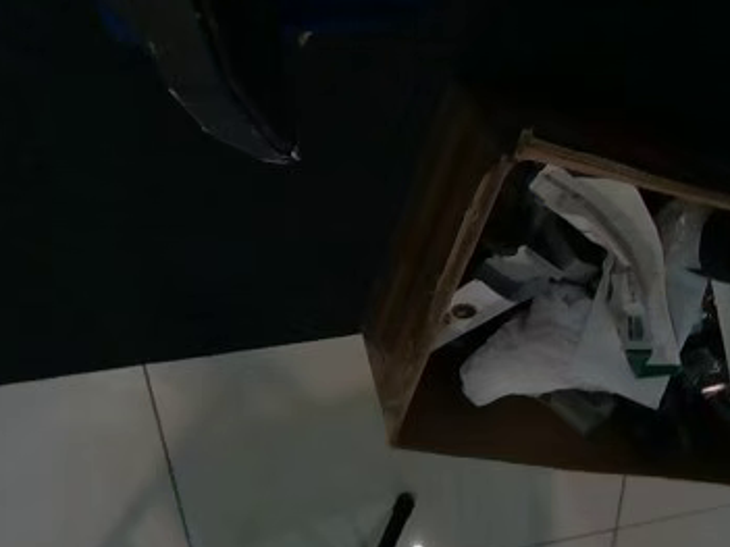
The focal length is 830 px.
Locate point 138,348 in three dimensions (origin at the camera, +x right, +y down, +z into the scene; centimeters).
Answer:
(-20.8, 7.0, 79.6)

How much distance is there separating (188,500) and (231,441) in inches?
3.58

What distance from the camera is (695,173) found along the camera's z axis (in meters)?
0.650

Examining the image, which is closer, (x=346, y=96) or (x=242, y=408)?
(x=346, y=96)

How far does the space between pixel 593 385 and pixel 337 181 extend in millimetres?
281

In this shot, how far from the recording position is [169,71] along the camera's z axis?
8.7 centimetres

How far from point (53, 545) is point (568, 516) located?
59.1 cm

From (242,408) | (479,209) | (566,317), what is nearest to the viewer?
(479,209)

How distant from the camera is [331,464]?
908 millimetres

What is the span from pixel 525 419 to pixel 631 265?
17.7 cm

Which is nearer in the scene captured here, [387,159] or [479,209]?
[479,209]

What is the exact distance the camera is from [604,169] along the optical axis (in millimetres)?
581

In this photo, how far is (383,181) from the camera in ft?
2.385

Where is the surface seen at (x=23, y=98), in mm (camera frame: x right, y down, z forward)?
(-255, -131, 647)

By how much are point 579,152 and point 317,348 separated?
13.95 inches

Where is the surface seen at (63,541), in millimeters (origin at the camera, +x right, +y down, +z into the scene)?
(-317, 285, 915)

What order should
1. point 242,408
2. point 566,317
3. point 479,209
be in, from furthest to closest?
point 242,408, point 566,317, point 479,209

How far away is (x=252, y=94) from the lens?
3.57 inches

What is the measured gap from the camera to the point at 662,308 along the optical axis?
0.663 meters

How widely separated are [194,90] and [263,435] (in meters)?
0.813

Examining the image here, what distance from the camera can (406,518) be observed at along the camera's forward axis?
3.037 ft

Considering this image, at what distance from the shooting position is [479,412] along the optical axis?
727mm

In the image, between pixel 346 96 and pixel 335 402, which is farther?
pixel 335 402
